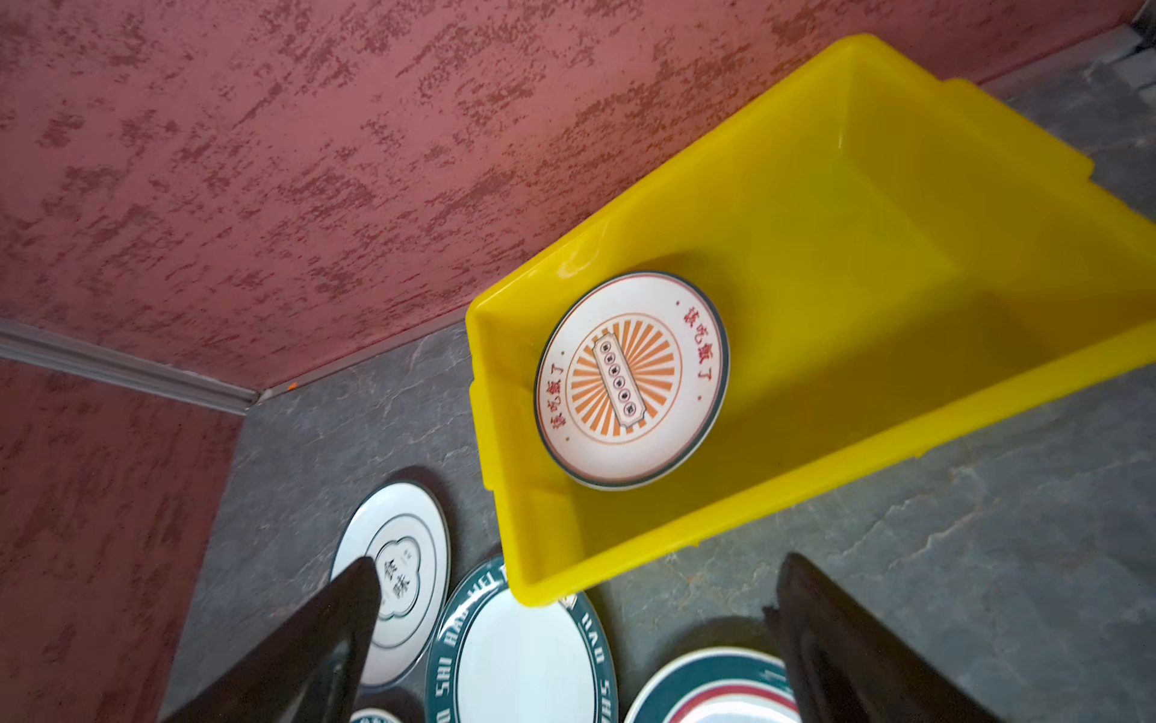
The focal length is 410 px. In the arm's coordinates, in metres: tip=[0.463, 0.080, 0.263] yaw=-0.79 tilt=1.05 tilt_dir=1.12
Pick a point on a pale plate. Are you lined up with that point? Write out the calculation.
Pale plate: at (519, 664)
Where the gripper would land, going straight down: (743, 580)
Gap right in the image ≈ -0.185 m
Gap up in the image ≈ -0.056 m
Image right, in the arm's axes = (cos(yaw), sin(yaw)) = (cos(-0.79), sin(-0.79)) = (0.704, -0.710)
Image up, in the arm's axes = (-sin(yaw), cos(yaw)) = (0.710, 0.704)
Move = gap right · image right + gap up · image up = -0.185 · (0.704, -0.710) + (-0.056) · (0.710, 0.704) = (-0.170, 0.092) m
Target = tip + move = (0.463, 0.080) + (-0.170, 0.092) = (0.293, 0.172) m
Distance to move = √((-0.170)² + 0.092²) = 0.193 m
Lined up (within 0.02 m)? 0.193 ≥ 0.02, so no
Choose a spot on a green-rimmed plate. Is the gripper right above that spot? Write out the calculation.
Green-rimmed plate: at (720, 684)
Where the gripper would land, going straight down: (743, 580)
Gap right in the image ≈ -0.024 m
Gap up in the image ≈ -0.055 m
Image right, in the arm's axes = (cos(yaw), sin(yaw)) = (cos(-0.79), sin(-0.79)) = (0.704, -0.710)
Image up, in the arm's axes = (-sin(yaw), cos(yaw)) = (0.710, 0.704)
Move = gap right · image right + gap up · image up = -0.024 · (0.704, -0.710) + (-0.055) · (0.710, 0.704) = (-0.056, -0.022) m
Target = tip + move = (0.463, 0.080) + (-0.056, -0.022) = (0.407, 0.058) m
Distance to move = √((-0.056)² + (-0.022)²) = 0.060 m
Lined up (within 0.02 m)? 0.060 ≥ 0.02, so no
